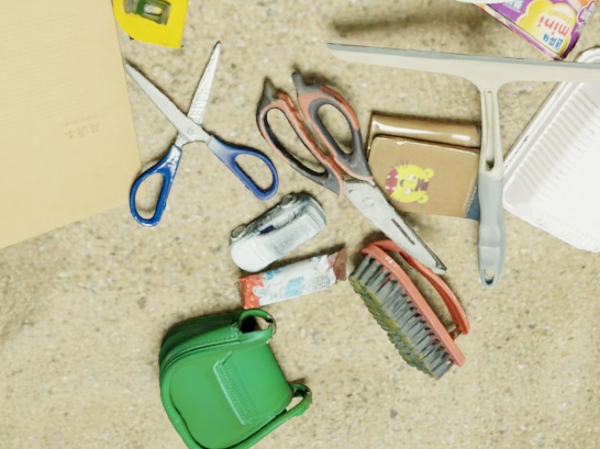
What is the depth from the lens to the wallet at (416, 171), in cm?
87.4
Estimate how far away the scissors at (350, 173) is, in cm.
84.6
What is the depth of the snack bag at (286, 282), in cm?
90.0
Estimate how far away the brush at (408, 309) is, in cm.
92.3
